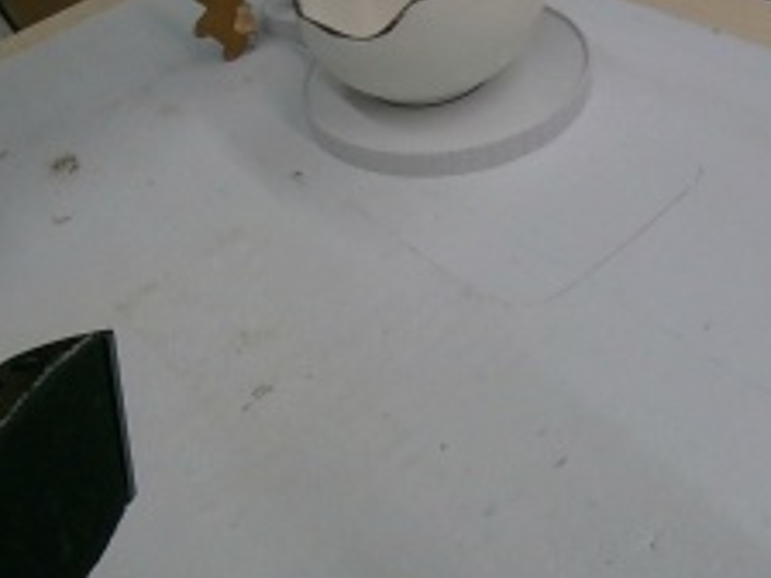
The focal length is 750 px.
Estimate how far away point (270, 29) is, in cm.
52.9
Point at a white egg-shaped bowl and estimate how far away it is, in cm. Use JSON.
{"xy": [394, 43], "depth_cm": 35.5}
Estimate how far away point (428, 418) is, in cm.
29.7
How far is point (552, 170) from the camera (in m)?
0.382
